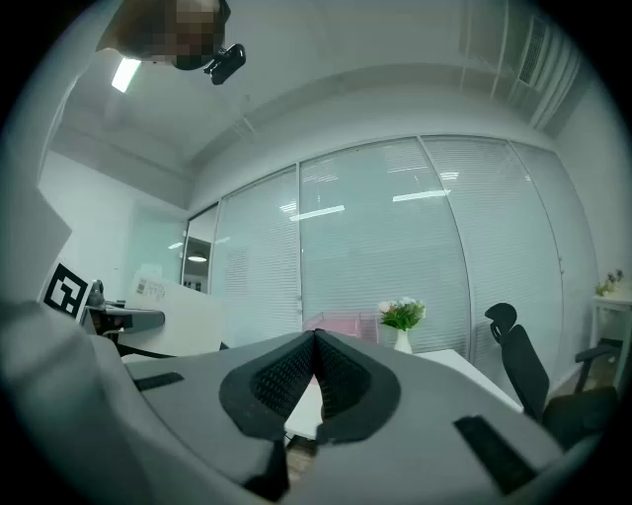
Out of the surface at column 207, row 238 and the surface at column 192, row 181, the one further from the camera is the surface at column 192, row 181.
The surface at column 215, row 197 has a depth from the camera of 1.7 m.
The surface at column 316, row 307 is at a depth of 0.9 m.
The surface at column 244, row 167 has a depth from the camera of 1.6 m.
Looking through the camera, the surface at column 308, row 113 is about 1.5 m away.
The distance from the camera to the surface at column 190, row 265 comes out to 1.7 m.
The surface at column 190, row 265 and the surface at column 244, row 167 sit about 1.6 m from each other.
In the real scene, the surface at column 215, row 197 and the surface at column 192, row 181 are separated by 1.2 m, point to point.
